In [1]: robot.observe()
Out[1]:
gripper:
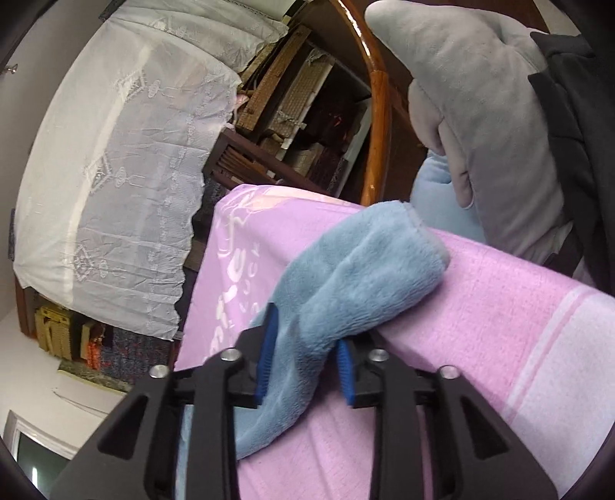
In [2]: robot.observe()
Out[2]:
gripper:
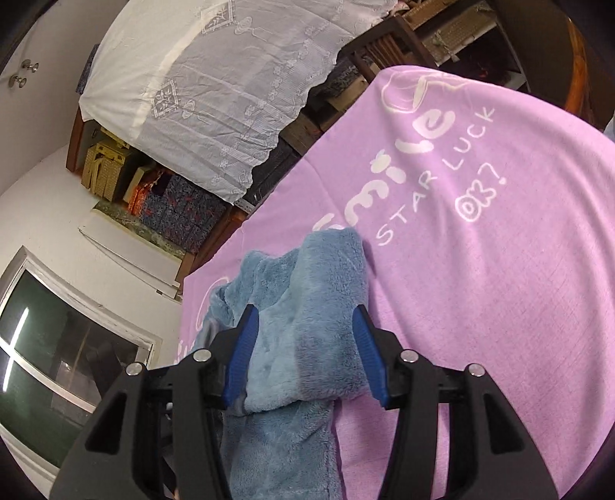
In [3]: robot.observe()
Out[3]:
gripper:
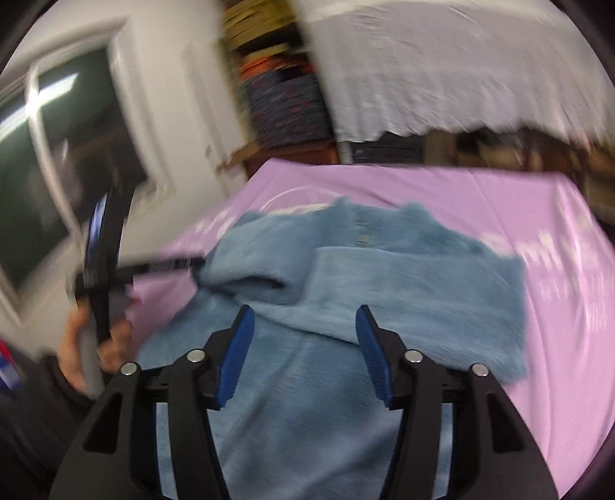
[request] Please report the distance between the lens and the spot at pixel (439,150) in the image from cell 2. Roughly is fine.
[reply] roughly 196 mm
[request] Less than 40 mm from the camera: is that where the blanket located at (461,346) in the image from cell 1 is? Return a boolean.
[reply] false
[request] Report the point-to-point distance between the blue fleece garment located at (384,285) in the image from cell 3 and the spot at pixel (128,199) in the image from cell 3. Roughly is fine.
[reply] roughly 291 mm
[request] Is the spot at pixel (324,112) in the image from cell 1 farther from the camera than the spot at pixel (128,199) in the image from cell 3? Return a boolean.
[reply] true
